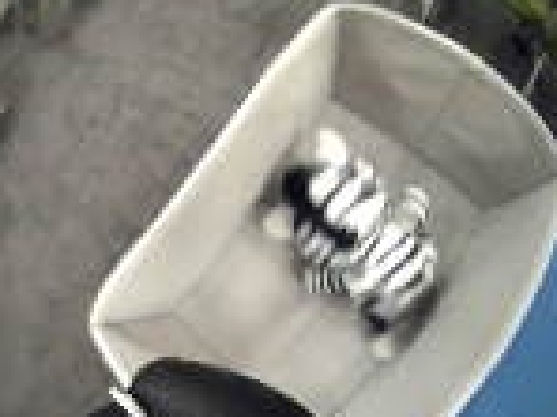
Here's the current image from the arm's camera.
In this picture, how far from the camera is the spot at pixel x=167, y=80, in cm? Answer in JSON.
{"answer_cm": 114.7}
Tell me the distance from the viewpoint to the spot at pixel x=178, y=35. (in cm) Answer in JSON.
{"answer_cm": 119.1}
Between the spot at pixel x=103, y=197 and the spot at pixel x=197, y=9, what's closest to the camera? Answer in JSON.
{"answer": "spot at pixel x=103, y=197"}
Work out how far the spot at pixel x=133, y=163 is from the camera's viewpoint. (in cm) Answer in JSON.
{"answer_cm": 107.0}
From the viewpoint of this shot, is the spot at pixel x=111, y=242 under 50 cm away? Answer in JSON.
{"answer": false}
depth of the spot at pixel x=118, y=114
(in cm) Answer in JSON.
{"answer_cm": 111.4}
what's the real distance the spot at pixel x=111, y=242 to the spot at pixel x=103, y=197
(in cm) Answer in JSON.
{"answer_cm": 19.9}
